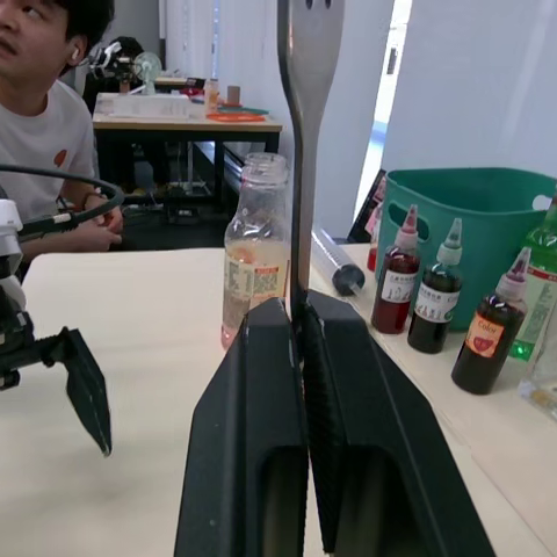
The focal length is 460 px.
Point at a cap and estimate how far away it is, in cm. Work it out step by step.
Location: (512, 284)
Edges: (506, 299), (531, 250)
Apparent size = sqrt((531 - 506)^2 + (299 - 250)^2) = 55 px
Physical size ≈ 4.7 cm
Distance from the camera = focal length * physical size / apparent size = 460 * 4.7 / 55 = 39.3 cm
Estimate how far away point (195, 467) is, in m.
0.060
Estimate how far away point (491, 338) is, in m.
0.409
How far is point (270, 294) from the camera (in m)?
0.425
